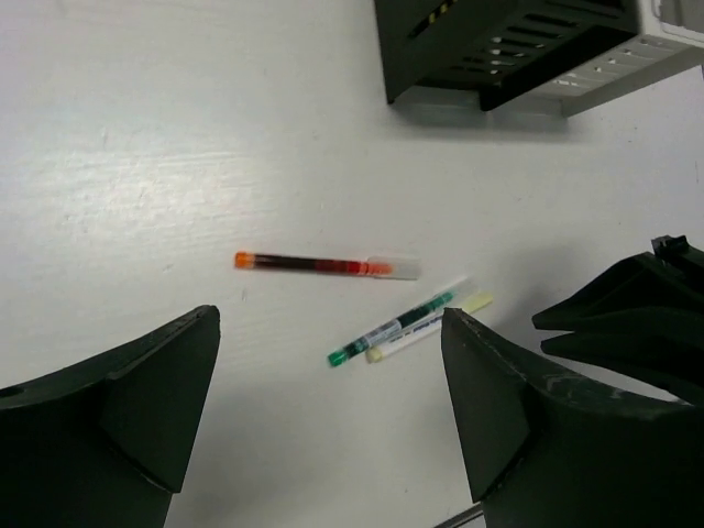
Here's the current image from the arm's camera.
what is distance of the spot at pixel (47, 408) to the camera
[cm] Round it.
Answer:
Depth: 7 cm.
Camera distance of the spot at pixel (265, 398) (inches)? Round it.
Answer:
About 11 in from the camera.
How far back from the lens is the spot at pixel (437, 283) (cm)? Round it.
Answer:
I'd estimate 35 cm.
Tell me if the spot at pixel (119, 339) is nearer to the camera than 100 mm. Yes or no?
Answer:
no
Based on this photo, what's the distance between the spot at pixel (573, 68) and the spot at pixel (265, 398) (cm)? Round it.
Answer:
About 32 cm apart.
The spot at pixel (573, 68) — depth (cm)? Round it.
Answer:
That's 31 cm.
